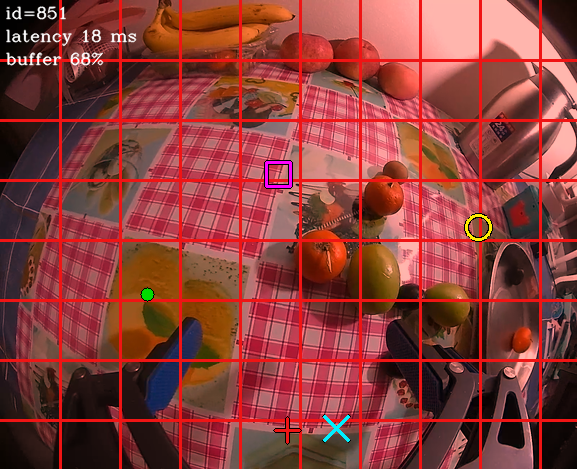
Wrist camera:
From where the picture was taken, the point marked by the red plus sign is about 13 centimeters away.
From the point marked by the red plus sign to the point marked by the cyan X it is 4 centimeters.
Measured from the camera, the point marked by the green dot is 14 centimeters away.
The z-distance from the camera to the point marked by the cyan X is 13 centimeters.
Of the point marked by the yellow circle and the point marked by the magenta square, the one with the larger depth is the point marked by the yellow circle.
